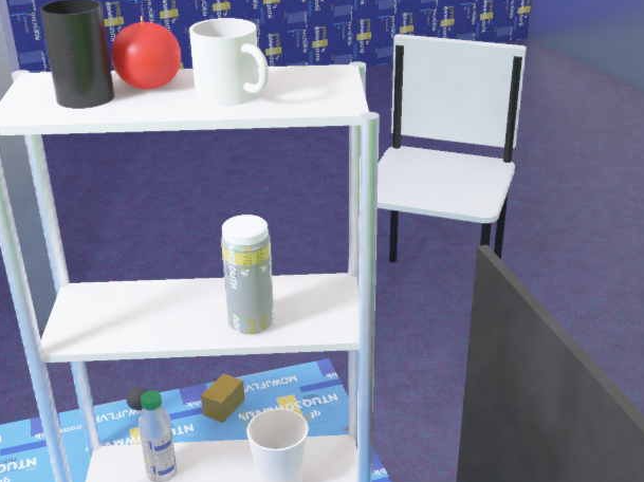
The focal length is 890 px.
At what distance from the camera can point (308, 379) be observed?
160.4cm

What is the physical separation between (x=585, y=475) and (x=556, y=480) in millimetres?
105

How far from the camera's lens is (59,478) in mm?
1237

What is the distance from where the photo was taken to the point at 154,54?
103.0 cm

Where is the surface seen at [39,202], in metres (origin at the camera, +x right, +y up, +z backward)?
(-0.382, 0.052, -1.212)

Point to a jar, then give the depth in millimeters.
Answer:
[247,274], 1122 millimeters

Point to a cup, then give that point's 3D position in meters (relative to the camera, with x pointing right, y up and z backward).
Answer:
[278,434], at (-0.067, -0.302, -1.381)

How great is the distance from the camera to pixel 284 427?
4.511ft

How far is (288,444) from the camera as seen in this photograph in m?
1.385

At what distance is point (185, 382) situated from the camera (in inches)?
106.82

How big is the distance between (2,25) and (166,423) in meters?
1.550

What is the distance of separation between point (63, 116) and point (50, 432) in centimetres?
44.6

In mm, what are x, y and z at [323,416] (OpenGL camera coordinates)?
(2, -301, -1518)

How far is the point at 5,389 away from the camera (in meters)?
2.696

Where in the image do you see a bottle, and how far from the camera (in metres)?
(157, 439), 1.332 metres

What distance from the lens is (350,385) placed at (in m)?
1.401

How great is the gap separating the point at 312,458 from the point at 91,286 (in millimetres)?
444

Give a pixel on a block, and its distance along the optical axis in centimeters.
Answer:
(222, 397), 149.5 centimeters
